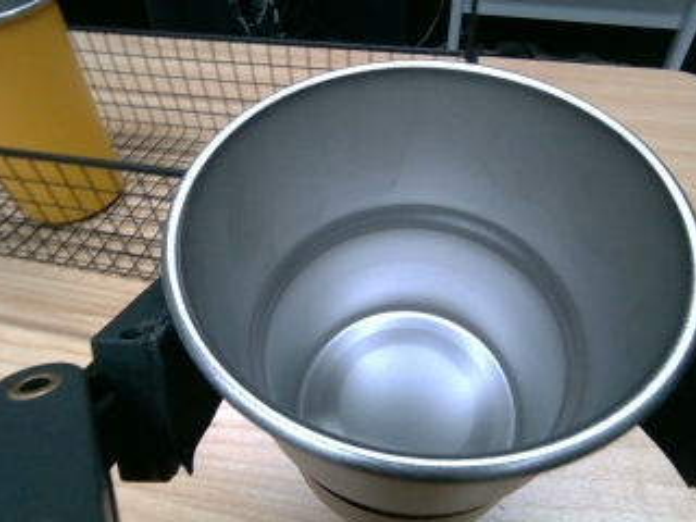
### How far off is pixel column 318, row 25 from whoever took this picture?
around 75 in

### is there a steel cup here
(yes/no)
yes

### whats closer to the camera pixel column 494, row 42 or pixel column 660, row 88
pixel column 660, row 88

